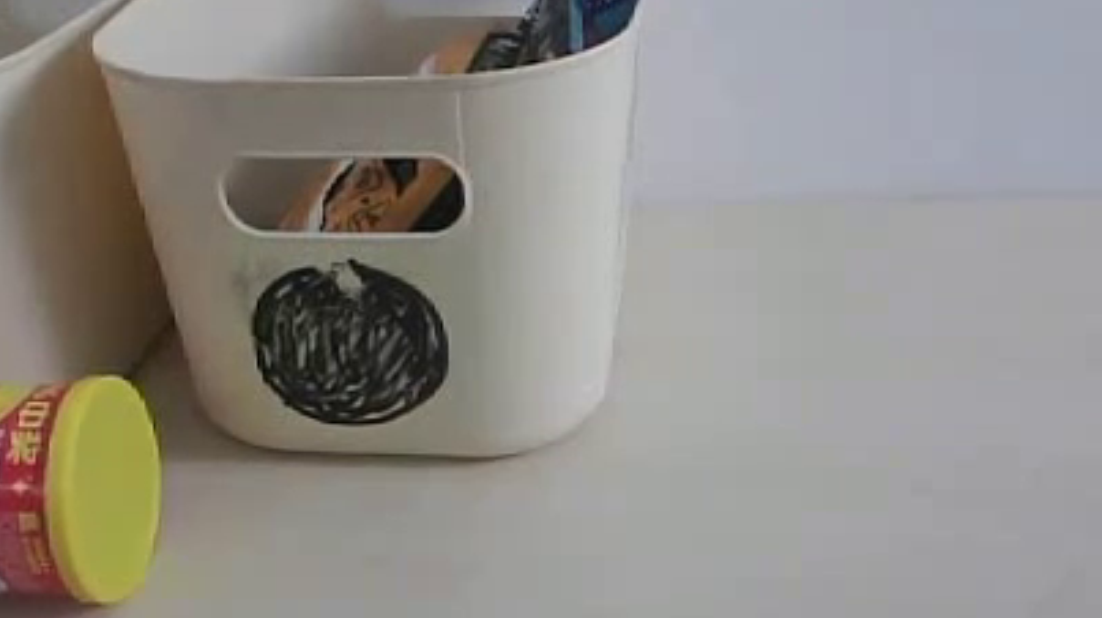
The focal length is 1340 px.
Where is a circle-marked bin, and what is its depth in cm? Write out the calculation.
Position in the image: (490, 307)
Edges: (138, 177), (624, 177)
Apparent size = 624 - 138 = 486 px
True size ≈ 16.0 cm
Depth = focal length × true size / apparent size = 1340 × 16.0 / 486 = 44.1 cm
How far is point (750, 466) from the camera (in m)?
0.47
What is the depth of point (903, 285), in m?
0.58
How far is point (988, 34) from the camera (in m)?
0.61
